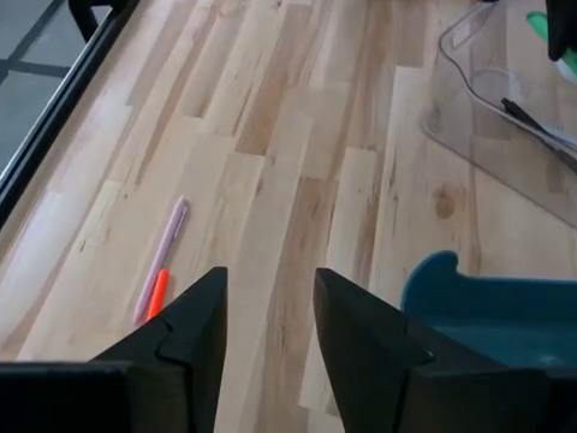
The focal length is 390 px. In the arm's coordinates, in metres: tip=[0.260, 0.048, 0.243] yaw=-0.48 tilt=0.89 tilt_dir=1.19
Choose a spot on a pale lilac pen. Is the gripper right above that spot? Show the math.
Pale lilac pen: at (182, 205)
Going straight down, the gripper lands at: (290, 395)
Offset right in the image ≈ -0.106 m
Offset up in the image ≈ 0.194 m
Image right, in the arm's axes = (cos(yaw), sin(yaw)) = (cos(-0.48), sin(-0.48)) = (0.887, -0.462)
Image up, in the arm's axes = (-sin(yaw), cos(yaw)) = (0.462, 0.887)
Move = offset right × image right + offset up × image up = -0.106 × (0.887, -0.462) + 0.194 × (0.462, 0.887) = (-0.004, 0.221) m
New position = tip + move = (0.260, 0.048) + (-0.004, 0.221) = (0.256, 0.269) m
Distance to move = √((-0.004)² + 0.221²) = 0.221 m
Lined up (within 0.02 m)? 0.221 ≥ 0.02, so no
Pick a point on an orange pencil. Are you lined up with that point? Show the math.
Orange pencil: at (160, 286)
Going straight down, the gripper lands at: (290, 395)
Offset right in the image ≈ -0.119 m
Offset up in the image ≈ 0.098 m
Image right, in the arm's axes = (cos(yaw), sin(yaw)) = (cos(-0.48), sin(-0.48)) = (0.887, -0.462)
Image up, in the arm's axes = (-sin(yaw), cos(yaw)) = (0.462, 0.887)
Move = offset right × image right + offset up × image up = -0.119 × (0.887, -0.462) + 0.098 × (0.462, 0.887) = (-0.060, 0.142) m
New position = tip + move = (0.260, 0.048) + (-0.060, 0.142) = (0.200, 0.190) m
Distance to move = √((-0.060)² + 0.142²) = 0.154 m
Lined up (within 0.02 m)? 0.154 ≥ 0.02, so no
